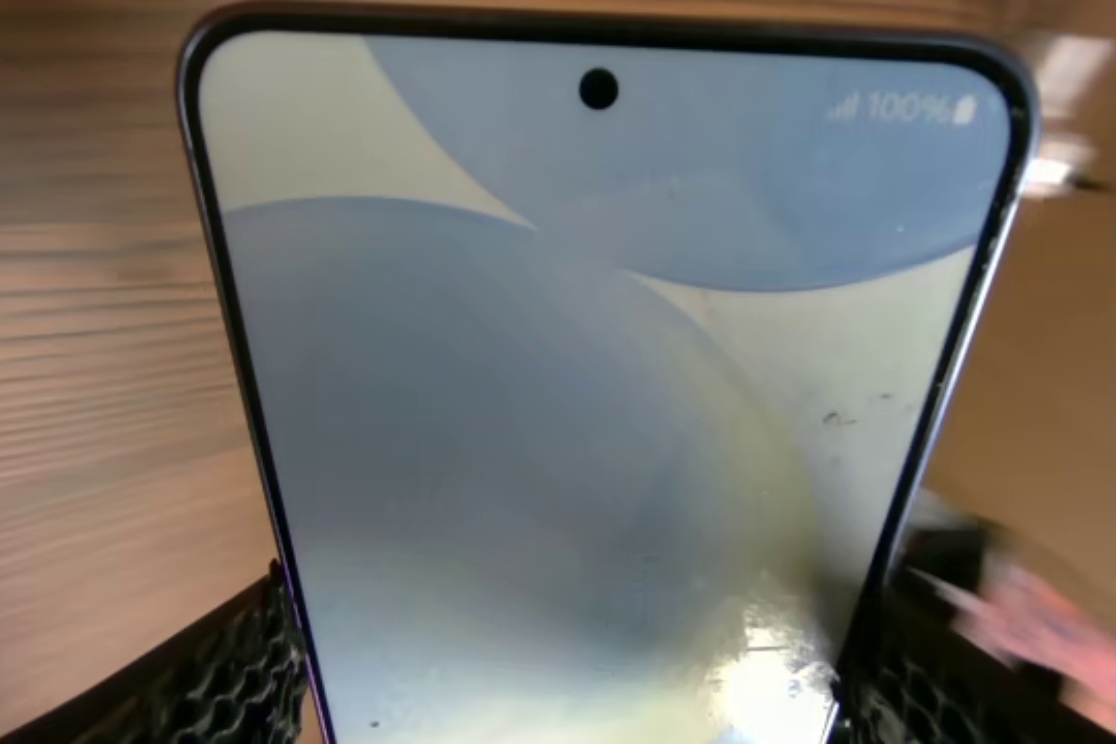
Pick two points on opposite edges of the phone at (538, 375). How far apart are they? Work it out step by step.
Real size ≈ 7.7 cm
Endpoints: (239, 372), (952, 380)
Size in pixels = √((952 − 239)² + (380 − 372)²) = 713 px
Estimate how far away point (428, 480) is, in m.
0.079
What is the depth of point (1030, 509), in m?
0.908
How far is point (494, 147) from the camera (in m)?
0.062
